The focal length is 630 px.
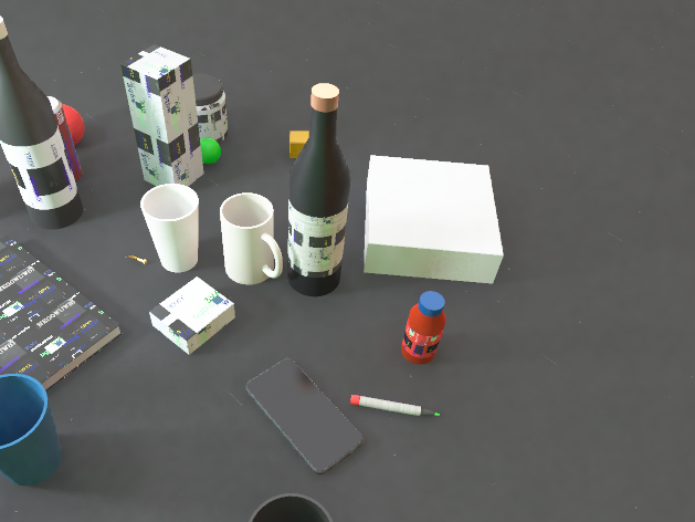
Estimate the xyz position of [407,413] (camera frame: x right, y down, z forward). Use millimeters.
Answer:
(72, 185, 756)

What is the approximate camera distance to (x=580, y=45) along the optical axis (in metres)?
1.455

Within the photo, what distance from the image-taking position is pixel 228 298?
2.837 feet

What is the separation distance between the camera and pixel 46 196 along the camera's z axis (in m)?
0.883

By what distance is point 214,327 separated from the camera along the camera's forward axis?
0.812 metres

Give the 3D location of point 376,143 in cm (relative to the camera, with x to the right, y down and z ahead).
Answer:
(5.2, -21.1, 114.0)

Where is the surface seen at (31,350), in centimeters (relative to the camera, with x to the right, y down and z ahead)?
(-38.9, 11.0, 75.8)

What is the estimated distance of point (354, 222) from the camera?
0.990 metres

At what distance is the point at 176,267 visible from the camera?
0.879m

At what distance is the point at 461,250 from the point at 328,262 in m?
0.189

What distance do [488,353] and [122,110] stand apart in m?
0.787

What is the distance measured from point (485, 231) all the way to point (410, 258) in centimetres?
11.7

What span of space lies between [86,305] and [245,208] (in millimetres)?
247

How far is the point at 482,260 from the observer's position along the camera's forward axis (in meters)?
0.889

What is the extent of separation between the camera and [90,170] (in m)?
1.026

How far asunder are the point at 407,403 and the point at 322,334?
0.481ft

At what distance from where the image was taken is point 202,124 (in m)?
1.052
